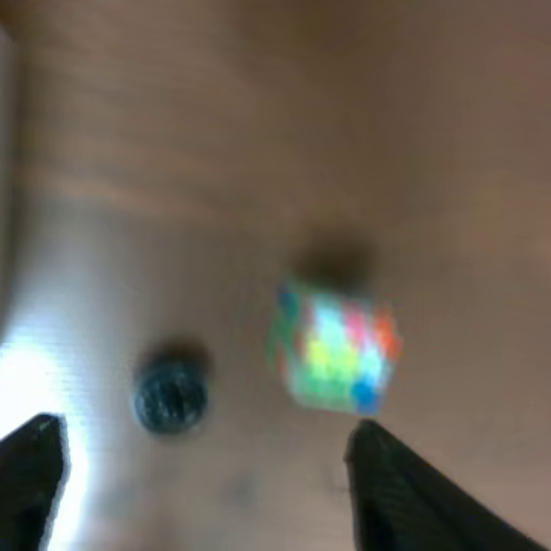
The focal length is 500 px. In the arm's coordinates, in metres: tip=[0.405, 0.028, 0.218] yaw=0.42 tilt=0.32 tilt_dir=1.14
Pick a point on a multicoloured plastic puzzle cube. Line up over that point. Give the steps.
Multicoloured plastic puzzle cube: at (335, 345)
Going straight down, the gripper lands at: (117, 250)
Gap right in the image ≈ 0.121 m
Gap up in the image ≈ -0.050 m
Image right, in the arm's axes = (cos(yaw), sin(yaw)) = (cos(0.42), sin(0.42)) = (0.913, 0.408)
Image up, in the arm's axes = (-sin(yaw), cos(yaw)) = (-0.408, 0.913)
Move = gap right * image right + gap up * image up = 0.121 * (0.913, 0.408) + (-0.050) * (-0.408, 0.913) = (0.131, 0.004) m
New position = tip + move = (0.405, 0.028) + (0.131, 0.004) = (0.536, 0.032) m
Distance to move = sqrt(0.131^2 + 0.004^2) = 0.131 m
Lined up before moving (within 0.02 m)? 0.131 >= 0.02, so no
